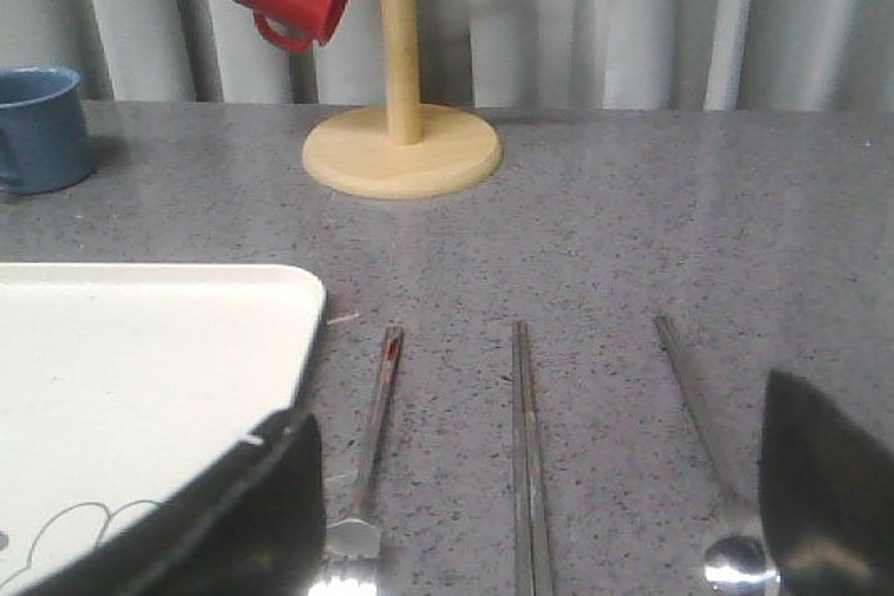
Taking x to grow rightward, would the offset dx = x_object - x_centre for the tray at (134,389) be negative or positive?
Negative.
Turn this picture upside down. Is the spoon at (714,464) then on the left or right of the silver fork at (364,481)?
Left.
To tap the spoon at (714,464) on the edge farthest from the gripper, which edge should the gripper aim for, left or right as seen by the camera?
Right.
